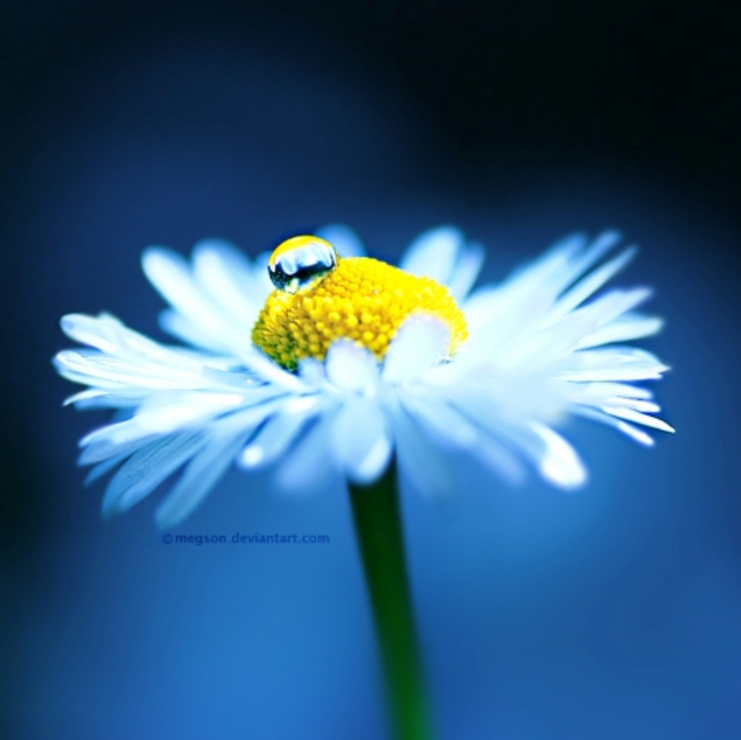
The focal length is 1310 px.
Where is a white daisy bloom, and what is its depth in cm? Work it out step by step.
Position in the image: (361, 379)
Opposite edges: (69, 399), (652, 355)
Size in pixels = √((652 - 69)² + (399 - 355)²) = 585 px
Physical size ≈ 2.2 cm
Depth = focal length · physical size / size in pixels = 1310 · 2.2 / 585 = 4.9 cm
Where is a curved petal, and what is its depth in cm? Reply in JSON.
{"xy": [361, 440], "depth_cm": 4.4}
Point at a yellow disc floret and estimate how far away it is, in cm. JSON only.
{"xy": [351, 312], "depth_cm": 5.4}
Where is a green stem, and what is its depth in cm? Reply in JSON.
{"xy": [392, 602], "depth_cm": 4.9}
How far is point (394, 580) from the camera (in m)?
0.049
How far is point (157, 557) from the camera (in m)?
0.077
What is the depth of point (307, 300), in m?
0.055
